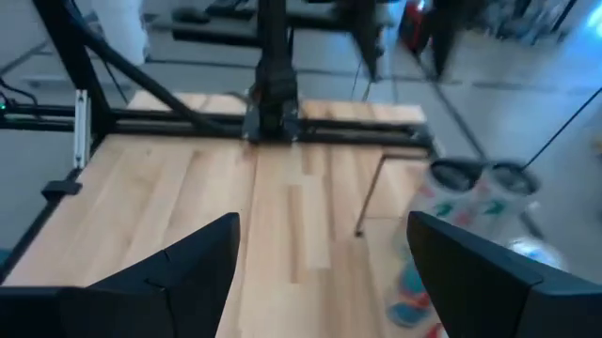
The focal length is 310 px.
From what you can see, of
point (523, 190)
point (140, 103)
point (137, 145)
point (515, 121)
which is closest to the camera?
point (523, 190)

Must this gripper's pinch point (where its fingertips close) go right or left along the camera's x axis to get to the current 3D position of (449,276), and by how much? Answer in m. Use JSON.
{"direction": "right", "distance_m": 0.031}

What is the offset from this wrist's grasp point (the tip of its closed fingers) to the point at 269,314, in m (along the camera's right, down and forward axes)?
(-0.050, 0.181, 0.315)

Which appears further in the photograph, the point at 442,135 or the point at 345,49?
the point at 345,49

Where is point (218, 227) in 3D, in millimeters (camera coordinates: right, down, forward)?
(-23, 17, 90)

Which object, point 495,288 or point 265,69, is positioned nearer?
point 495,288

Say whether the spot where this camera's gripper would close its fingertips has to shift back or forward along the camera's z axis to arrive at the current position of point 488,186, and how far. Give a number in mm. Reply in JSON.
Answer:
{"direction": "forward", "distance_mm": 252}

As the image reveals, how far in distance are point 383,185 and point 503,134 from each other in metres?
2.194

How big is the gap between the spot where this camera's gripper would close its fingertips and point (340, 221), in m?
0.449

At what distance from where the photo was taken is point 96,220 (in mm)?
510

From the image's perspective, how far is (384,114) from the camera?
80.8 centimetres

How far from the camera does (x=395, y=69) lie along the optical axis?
9.715 feet

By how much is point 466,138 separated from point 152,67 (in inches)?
101.70

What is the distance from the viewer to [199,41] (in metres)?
1.014

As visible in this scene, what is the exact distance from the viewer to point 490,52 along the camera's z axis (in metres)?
3.461

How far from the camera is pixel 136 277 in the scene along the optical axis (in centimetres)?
6.1

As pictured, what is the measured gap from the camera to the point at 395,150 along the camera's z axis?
0.703m

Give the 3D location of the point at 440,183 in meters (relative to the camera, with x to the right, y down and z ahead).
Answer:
(0.168, 0.015, 0.358)

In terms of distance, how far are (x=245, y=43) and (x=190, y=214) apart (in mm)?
677

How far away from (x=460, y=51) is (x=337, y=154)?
11.497 ft

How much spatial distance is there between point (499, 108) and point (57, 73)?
361.9cm

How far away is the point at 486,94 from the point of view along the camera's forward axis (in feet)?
8.981

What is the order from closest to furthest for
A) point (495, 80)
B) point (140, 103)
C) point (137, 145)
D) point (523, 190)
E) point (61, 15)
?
point (523, 190)
point (61, 15)
point (137, 145)
point (140, 103)
point (495, 80)

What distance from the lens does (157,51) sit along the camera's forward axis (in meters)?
2.806

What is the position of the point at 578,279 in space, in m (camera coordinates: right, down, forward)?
(0.058, 0.022, 0.062)

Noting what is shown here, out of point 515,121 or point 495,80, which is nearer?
point 515,121

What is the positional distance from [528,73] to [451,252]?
3.968m
